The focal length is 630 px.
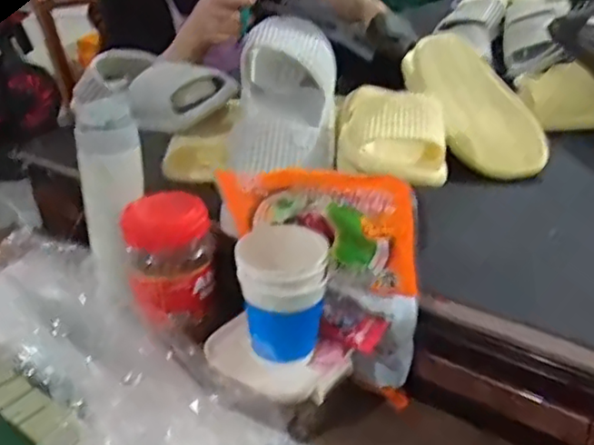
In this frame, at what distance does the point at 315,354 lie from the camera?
20.82 inches

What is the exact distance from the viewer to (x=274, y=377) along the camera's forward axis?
0.52 meters

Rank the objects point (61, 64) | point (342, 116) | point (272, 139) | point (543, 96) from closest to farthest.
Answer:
point (272, 139)
point (342, 116)
point (543, 96)
point (61, 64)

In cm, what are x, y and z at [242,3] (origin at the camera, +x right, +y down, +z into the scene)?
(-8.1, -32.2, 92.7)

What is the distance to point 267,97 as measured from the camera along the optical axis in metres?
0.78

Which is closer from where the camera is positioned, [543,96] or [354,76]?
[543,96]

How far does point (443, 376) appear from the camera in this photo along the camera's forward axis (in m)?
0.56

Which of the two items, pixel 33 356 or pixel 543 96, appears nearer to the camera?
pixel 33 356

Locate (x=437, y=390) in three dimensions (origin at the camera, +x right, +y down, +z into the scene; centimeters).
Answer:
(12.6, 15.1, 56.6)

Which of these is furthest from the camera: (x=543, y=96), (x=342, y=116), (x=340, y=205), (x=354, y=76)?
(x=354, y=76)

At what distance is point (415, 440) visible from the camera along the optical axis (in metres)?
0.55

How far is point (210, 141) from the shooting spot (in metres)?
0.79

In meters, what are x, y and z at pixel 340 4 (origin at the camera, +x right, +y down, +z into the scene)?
(0.090, -0.456, 1.324)

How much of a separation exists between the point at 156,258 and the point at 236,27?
414 millimetres

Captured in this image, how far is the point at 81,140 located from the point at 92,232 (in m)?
0.10

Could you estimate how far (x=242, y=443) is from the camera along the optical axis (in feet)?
1.63

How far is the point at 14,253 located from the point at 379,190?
483mm

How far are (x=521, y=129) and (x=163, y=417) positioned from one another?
509 mm

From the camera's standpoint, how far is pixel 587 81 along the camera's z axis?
830mm

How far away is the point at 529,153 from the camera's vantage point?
73.1cm

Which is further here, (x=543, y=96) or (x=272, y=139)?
(x=543, y=96)

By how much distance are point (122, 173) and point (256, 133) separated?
0.15 metres

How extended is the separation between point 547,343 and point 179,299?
1.145 ft
